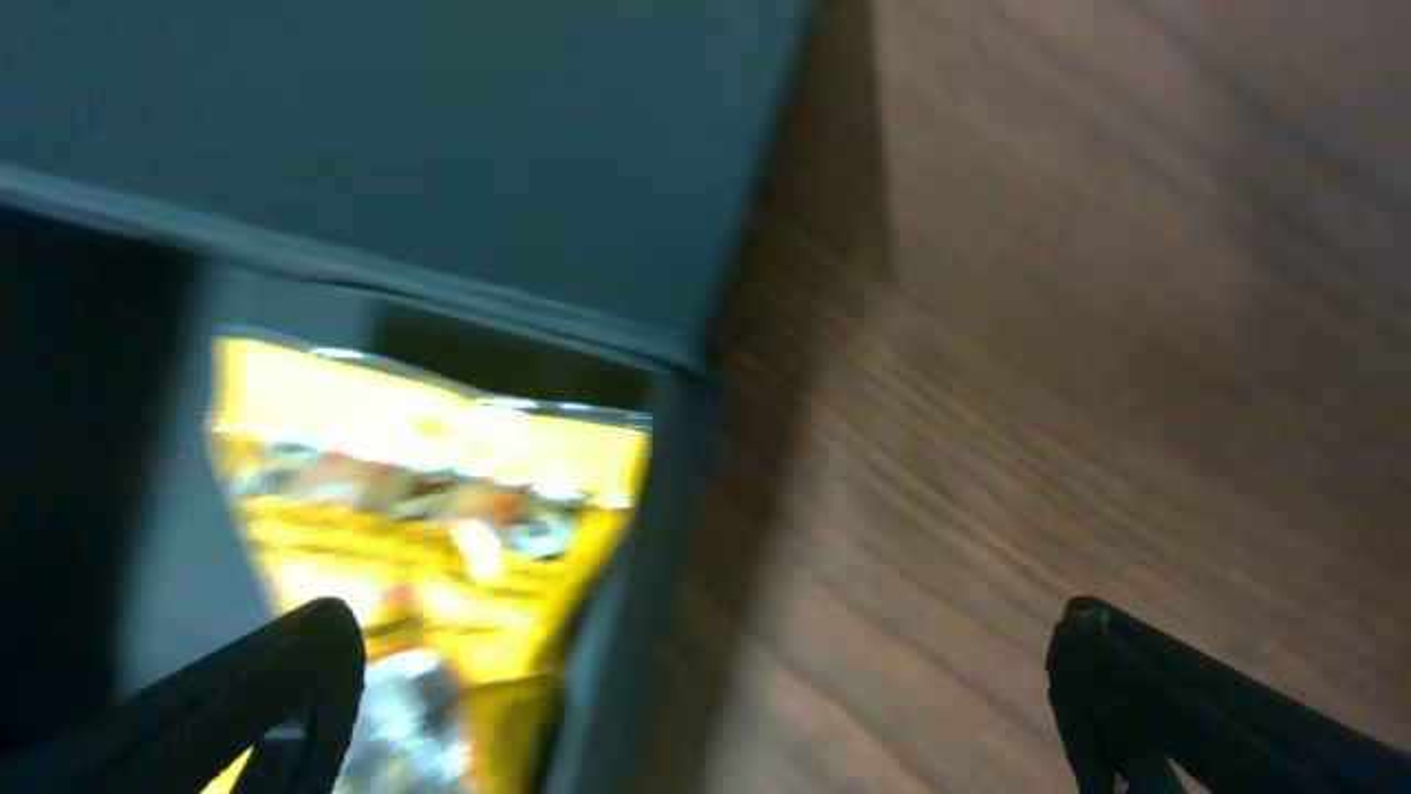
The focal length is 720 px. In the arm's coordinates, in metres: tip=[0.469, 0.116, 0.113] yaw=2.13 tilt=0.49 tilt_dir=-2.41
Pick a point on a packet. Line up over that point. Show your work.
Packet: at (433, 497)
Where the gripper would land: (738, 532)
Offset right in the image: about -0.076 m
Offset up in the image: about 0.013 m
Image right, in the arm's axes = (cos(yaw), sin(yaw)) = (cos(2.13), sin(2.13)) = (-0.531, 0.848)
Image up, in the arm's axes = (-sin(yaw), cos(yaw)) = (-0.848, -0.531)
Move = offset right * image right + offset up * image up = -0.076 * (-0.531, 0.848) + 0.013 * (-0.848, -0.531) = (0.029, -0.071) m
Target = tip + move = (0.469, 0.116) + (0.029, -0.071) = (0.498, 0.045) m
Distance to move = sqrt(0.029^2 + (-0.071)^2) = 0.077 m
Already lined up (within 0.02 m)? 0.077 >= 0.02, so no
